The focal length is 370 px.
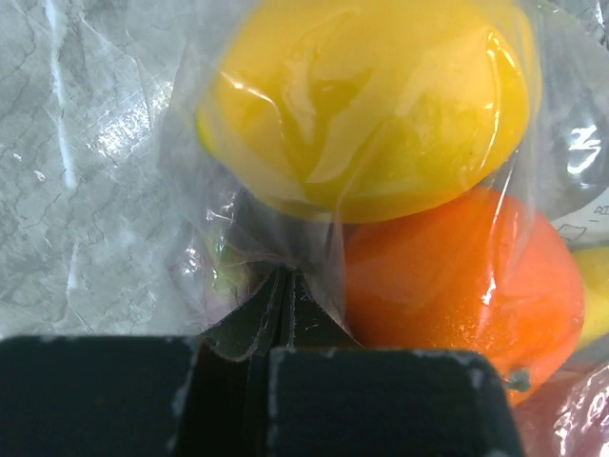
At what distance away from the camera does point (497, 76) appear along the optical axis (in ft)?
0.342

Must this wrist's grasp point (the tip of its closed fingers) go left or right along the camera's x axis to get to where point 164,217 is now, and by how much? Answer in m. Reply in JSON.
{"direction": "left", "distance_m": 0.048}

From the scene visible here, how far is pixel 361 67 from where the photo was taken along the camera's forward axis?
0.331 ft

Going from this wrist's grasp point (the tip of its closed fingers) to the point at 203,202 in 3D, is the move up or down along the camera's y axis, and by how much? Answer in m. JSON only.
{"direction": "up", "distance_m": 0.029}

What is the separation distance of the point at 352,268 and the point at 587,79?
115mm

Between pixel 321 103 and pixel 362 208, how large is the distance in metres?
0.034

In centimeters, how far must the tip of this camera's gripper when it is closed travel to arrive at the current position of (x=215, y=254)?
3.0

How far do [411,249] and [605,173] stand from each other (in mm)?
105

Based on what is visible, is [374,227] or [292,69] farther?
[374,227]

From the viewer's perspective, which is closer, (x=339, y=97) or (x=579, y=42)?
(x=339, y=97)

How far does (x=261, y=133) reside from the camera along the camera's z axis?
0.358 feet

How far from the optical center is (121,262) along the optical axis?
0.149m

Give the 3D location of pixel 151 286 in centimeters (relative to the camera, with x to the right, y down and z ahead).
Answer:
(-6.3, 2.3, 15.5)

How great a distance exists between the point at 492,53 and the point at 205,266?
0.123 meters

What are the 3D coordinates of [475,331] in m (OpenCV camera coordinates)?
(0.051, 0.030, 0.110)

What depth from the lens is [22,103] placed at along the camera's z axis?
0.402 feet

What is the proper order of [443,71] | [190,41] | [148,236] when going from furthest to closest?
[148,236], [190,41], [443,71]

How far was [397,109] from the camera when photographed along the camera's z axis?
103 millimetres

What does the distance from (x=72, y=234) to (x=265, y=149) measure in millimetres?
87

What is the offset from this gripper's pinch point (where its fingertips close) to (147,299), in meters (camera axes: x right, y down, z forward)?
(-0.060, 0.011, 0.008)

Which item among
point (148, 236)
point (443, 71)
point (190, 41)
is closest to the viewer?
point (443, 71)

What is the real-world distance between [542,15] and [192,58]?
12.2cm

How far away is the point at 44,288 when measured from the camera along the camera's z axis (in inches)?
5.90

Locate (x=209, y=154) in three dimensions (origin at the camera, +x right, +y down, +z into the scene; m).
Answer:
(-0.034, -0.027, 0.134)

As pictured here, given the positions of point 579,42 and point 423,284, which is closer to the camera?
point 423,284

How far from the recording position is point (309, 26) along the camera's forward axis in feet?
0.332

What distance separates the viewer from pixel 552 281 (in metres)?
0.118
